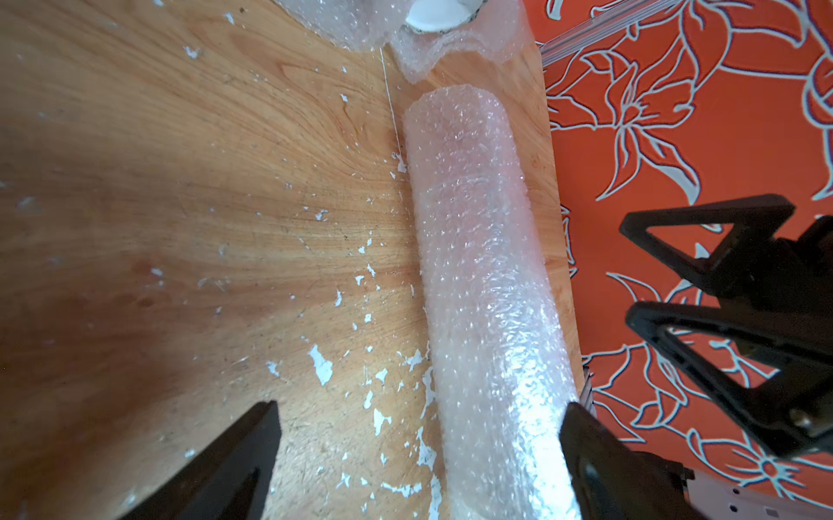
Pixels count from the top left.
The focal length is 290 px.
whats the distance to the roll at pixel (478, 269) from the gripper fingers
Give it in millimeters.
Answer: 112
